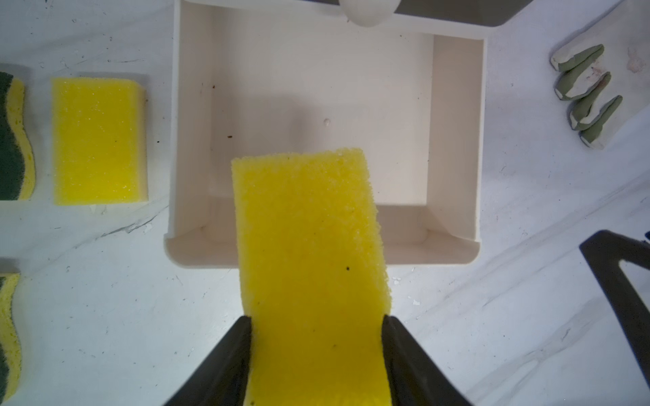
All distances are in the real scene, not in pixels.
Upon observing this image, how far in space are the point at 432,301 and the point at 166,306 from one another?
0.308m

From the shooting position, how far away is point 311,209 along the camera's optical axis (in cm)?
10.1

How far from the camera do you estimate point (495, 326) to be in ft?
0.987

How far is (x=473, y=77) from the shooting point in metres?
0.160

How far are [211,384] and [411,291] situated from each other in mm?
272

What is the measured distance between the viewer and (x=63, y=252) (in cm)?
22.9

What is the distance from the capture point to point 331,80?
190 millimetres

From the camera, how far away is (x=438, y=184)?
0.196 m

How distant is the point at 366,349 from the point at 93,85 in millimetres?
312

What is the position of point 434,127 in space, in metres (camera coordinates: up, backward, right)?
(0.059, -0.201, 0.101)

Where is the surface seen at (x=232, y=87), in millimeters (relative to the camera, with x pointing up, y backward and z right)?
(82, -180, -68)

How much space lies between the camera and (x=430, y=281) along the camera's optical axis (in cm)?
28.9

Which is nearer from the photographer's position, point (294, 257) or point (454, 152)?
point (294, 257)

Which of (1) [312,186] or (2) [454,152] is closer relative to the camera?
(1) [312,186]

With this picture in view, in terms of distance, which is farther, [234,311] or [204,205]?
[234,311]

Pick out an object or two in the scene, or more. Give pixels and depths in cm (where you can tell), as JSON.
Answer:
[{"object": "white drawer", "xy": [457, 141], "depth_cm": 17.4}, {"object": "green-and-yellow scrub sponge", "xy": [14, 141]}, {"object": "loose yellow sponge", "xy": [100, 141], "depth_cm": 21.9}]

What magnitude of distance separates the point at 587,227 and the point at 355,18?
448 mm

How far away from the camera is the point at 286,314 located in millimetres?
93
